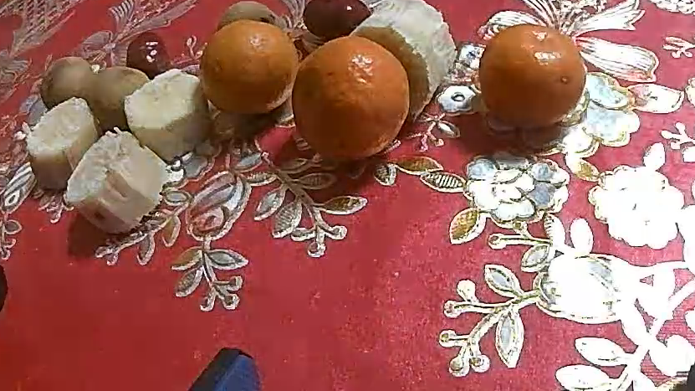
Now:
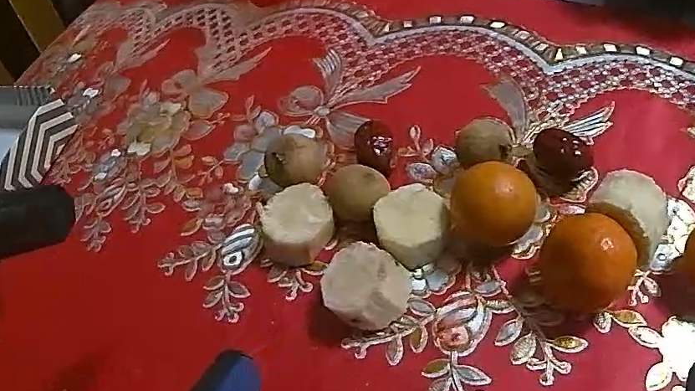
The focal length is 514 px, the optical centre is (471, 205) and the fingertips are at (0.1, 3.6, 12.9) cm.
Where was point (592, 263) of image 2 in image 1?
[339, 78]
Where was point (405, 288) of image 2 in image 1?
[156, 177]
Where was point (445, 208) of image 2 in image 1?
[199, 85]
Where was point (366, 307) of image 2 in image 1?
[103, 193]
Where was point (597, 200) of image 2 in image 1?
[357, 29]
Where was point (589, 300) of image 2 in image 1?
[350, 136]
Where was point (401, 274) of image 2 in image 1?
[149, 159]
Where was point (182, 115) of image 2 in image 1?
out of view
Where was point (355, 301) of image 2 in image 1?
[91, 188]
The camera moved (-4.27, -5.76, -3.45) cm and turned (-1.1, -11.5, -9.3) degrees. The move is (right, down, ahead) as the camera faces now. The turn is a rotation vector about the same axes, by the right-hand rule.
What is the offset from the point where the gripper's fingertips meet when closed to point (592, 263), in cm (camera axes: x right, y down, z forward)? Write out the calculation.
Same point in image 1: (339, 78)
Lens distortion: small
With the camera's turn undone = (339, 78) rotated by (1.1, 11.5, 9.3) degrees = (466, 60)
Disparity in y = 60 - 263 = -203 px
Pixels from centre = 60 - 205 = -145 px
Depth = (focal length · move down - pixels from centre · move ahead) / disparity = (514 · (-5.76) - (-145) · (-3.45)) / (-203) = (-2960.64 - 500.25) / (-203) = -3460.89 / (-203) = 17.0 cm
Right of the camera = (x - centre x) · depth / focal length = (592 - 471) · 17.0 / 514 = 4.0 cm
Down from the camera = (y - centre y) · depth / focal length = (263 - 205) · 17.0 / 514 = 1.9 cm
Offset = (right, down, depth) - fingertips = (4.0, 1.9, 17.0) - (0.1, 3.6, 12.9) = (3.9, -1.7, 4.1) cm
Between the fingers? no
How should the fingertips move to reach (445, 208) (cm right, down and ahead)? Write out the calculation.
Same point in image 1: (199, 85)
Lens distortion: too large to triangulate
Depth by eye ≈ 20.4 cm
Right of the camera = (x - centre x) · depth / focal length = (445 - 471) · 20.4 / 514 = -1.0 cm
Down from the camera = (y - centre y) · depth / focal length = (208 - 205) · 20.4 / 514 = 0.1 cm
Offset = (right, down, depth) - fingertips = (-1.0, 0.1, 20.4) - (0.1, 3.6, 12.9) = (-1.1, -3.5, 7.5) cm
Between the fingers? no
